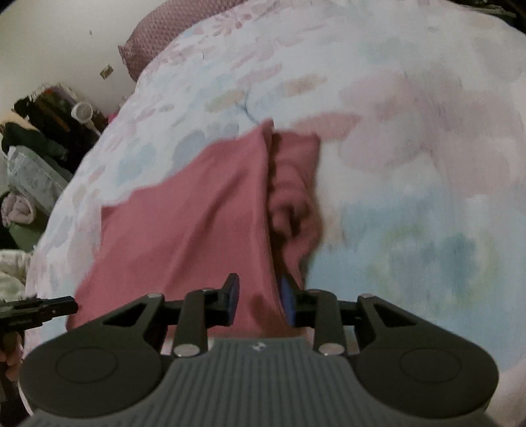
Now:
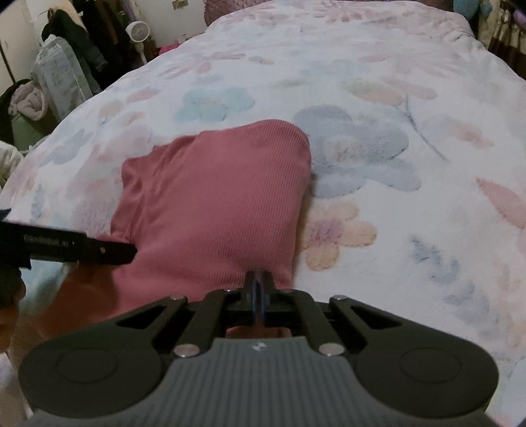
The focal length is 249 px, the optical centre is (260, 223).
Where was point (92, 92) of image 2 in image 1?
[66, 180]
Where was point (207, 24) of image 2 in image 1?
[135, 81]
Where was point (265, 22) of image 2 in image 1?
[177, 60]
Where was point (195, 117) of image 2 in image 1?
[126, 178]
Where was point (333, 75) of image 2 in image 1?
[206, 98]
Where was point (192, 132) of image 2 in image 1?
[125, 190]
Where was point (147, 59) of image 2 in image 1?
[102, 132]
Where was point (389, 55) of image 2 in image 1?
[258, 48]
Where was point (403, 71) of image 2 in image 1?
[262, 60]
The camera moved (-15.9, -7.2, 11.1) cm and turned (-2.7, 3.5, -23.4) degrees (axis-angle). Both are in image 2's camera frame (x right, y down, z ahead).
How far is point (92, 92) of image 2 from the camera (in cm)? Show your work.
Same point in image 1: (66, 180)
Lens distortion: too large to triangulate
Depth ≈ 142.4 cm
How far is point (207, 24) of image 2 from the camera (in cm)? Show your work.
Same point in image 1: (135, 81)
Lens distortion: too large to triangulate
Depth ≈ 144.1 cm
